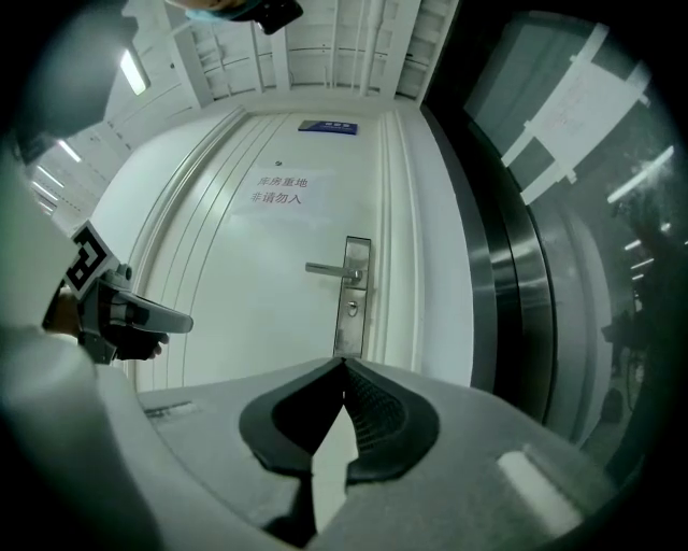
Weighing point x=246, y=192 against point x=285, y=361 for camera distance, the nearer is point x=285, y=361.
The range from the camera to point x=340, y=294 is 41.4 cm.
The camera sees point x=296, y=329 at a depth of 38.4 cm.
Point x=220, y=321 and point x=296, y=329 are 22.0 cm apart.
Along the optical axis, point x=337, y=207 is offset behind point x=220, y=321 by 11.8 cm.
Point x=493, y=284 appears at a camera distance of 34.6 cm.
